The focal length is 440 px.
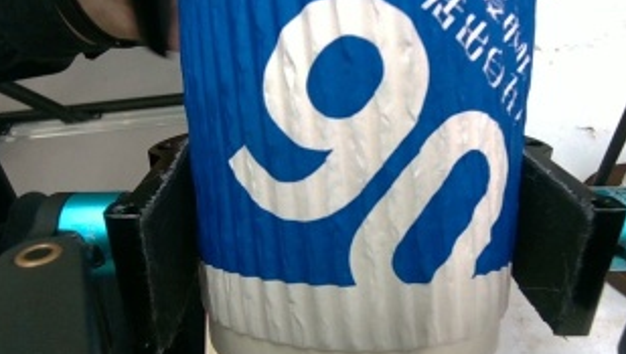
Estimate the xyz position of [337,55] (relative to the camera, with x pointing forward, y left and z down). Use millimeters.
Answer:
(68, -4, -19)

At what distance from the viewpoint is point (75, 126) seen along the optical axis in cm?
151.9

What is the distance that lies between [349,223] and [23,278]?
0.164 feet

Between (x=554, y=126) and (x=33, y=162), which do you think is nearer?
(x=554, y=126)

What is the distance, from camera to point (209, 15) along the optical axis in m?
0.071

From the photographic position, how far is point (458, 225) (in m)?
0.076

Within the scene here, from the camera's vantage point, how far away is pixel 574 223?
7.7 cm

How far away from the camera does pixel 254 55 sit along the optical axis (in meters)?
0.070

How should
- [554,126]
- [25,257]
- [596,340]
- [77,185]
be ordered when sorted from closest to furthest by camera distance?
[25,257]
[596,340]
[554,126]
[77,185]

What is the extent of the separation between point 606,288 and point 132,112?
62.03 inches

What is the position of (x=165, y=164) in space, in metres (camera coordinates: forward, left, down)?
(0.089, 0.030, -0.002)

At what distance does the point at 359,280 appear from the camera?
7.6cm

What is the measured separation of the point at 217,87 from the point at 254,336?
4.6 cm

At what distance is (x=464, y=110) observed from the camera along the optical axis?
0.236 feet

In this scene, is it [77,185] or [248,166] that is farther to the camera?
[77,185]

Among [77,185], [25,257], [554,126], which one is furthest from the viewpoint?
[77,185]

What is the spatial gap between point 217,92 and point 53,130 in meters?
1.680

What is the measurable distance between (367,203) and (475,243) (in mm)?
22

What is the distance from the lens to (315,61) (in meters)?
0.068

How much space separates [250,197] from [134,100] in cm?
165.7

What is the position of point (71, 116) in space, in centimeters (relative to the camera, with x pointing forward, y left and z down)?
(151.1, 83.2, -21.0)

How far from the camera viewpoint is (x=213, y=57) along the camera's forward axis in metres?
0.072

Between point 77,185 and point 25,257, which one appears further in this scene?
point 77,185
